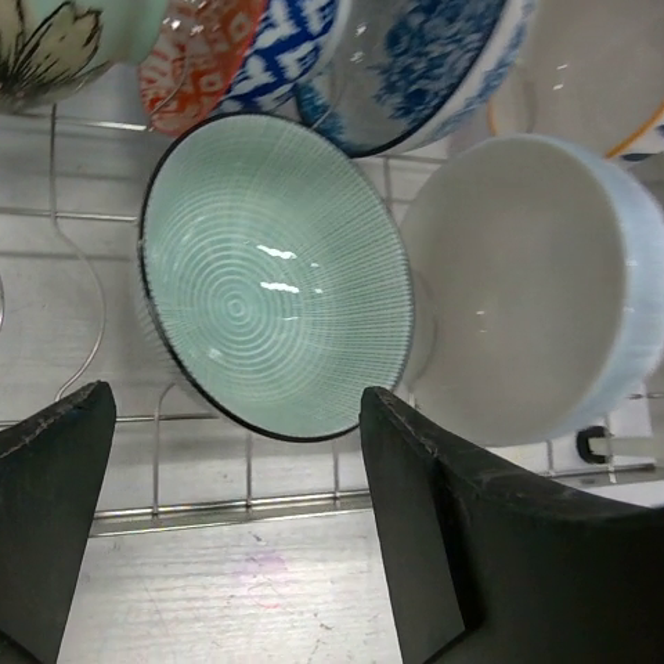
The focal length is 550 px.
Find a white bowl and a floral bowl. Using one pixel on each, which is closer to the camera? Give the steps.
White bowl: at (527, 277), depth ≈ 21.5 cm
Floral bowl: at (29, 49), depth ≈ 15.8 cm
Comparison: 15.8 < 21.5
Closer to the camera: floral bowl
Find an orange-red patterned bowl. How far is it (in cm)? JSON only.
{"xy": [195, 62], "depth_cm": 23.7}
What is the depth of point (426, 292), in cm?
25.5
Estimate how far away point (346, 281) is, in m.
0.214
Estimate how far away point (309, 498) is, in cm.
27.7
